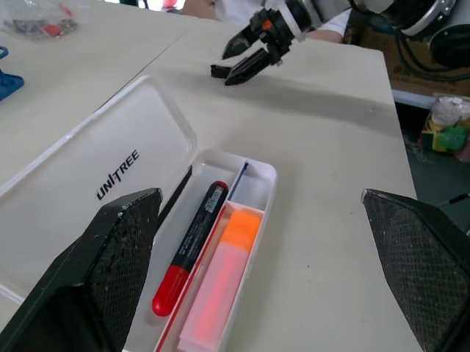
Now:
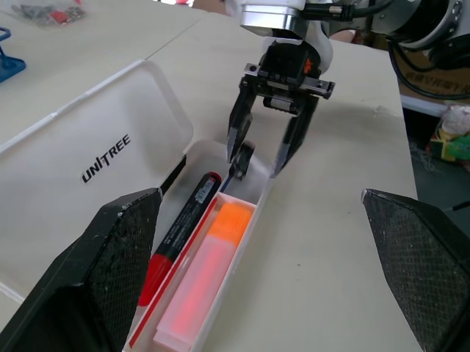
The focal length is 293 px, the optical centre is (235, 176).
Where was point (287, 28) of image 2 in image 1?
moved
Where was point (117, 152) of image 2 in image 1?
[128, 167]
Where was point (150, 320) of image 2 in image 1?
[172, 329]
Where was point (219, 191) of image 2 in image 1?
[227, 199]
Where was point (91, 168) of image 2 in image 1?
[104, 185]
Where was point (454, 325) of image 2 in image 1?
on the gripper
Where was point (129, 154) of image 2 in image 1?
[139, 169]
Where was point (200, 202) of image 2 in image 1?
[210, 211]
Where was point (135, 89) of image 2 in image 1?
[141, 104]
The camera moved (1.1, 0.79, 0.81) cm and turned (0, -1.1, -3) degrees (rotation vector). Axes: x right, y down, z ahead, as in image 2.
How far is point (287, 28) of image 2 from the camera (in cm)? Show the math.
Match in image 1: it moved, so can't triangulate
Estimated depth ≈ 19.2 cm
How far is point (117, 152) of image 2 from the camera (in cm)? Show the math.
Match in image 1: (128, 167)
Lens distortion: small
Corrected for the turn = (128, 167) rotated by (0, 1.1, 3) degrees = (135, 162)
Disparity in x = 135 - 117 = 18 px
Pixels from centre = 135 - 235 = -100 px
Depth = (focal length · move right - pixels from centre · move ahead) / disparity = (293 · 1.1 - (-100) · 0.81) / 18 = (322.3 - (-81)) / 18 = 403.3 / 18 = 22.4 cm
